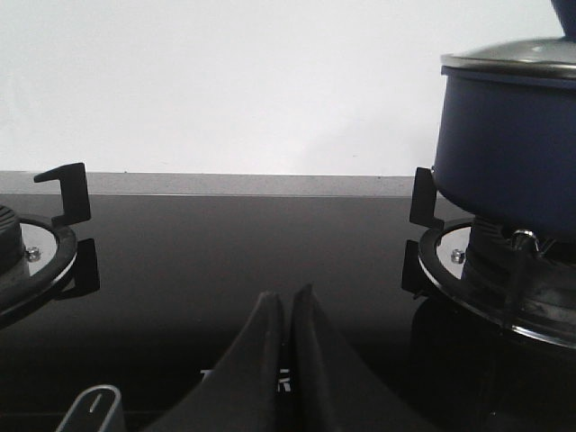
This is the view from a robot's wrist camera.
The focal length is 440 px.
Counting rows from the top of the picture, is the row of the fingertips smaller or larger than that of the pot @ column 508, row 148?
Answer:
Larger
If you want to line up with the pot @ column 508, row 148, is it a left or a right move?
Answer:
Right
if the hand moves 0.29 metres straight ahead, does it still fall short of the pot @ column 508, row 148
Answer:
No
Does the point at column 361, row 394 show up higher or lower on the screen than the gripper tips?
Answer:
Lower
